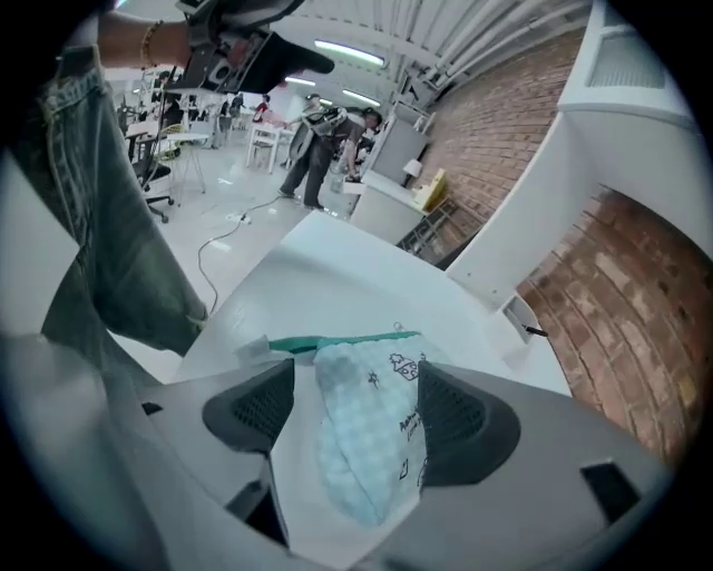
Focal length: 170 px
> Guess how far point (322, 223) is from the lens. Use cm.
About 32.5 centimeters
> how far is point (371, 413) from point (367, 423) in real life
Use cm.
About 0.7 centimeters
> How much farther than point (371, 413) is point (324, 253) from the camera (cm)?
About 17.1 centimeters
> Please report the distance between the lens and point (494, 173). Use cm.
About 66.0 centimeters
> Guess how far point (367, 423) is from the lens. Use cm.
About 8.5 centimeters
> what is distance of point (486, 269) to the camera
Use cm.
About 37.8 centimeters
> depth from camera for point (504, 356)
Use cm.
About 25.8 centimeters
